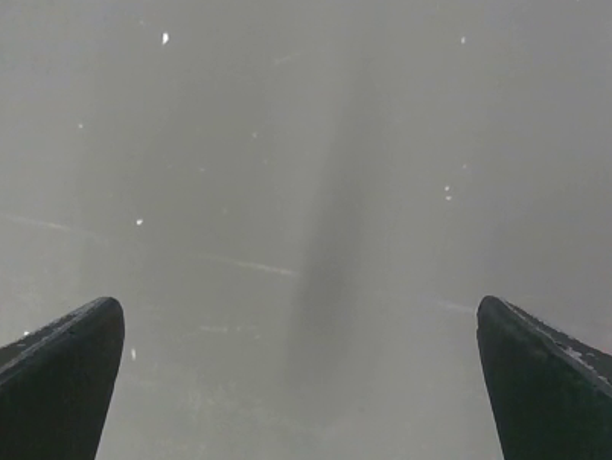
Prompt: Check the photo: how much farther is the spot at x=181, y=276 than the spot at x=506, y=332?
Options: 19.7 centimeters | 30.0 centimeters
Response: 19.7 centimeters

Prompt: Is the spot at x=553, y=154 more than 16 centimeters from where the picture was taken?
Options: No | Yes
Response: Yes

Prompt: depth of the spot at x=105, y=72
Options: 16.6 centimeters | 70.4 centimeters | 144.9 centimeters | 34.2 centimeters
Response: 34.2 centimeters

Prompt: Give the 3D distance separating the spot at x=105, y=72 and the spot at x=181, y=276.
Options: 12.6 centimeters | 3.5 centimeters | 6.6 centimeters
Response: 12.6 centimeters

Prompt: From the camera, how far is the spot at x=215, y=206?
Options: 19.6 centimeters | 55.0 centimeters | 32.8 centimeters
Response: 32.8 centimeters

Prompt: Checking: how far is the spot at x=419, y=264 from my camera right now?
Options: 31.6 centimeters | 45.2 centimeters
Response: 31.6 centimeters

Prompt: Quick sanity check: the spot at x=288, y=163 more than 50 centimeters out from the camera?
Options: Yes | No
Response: No

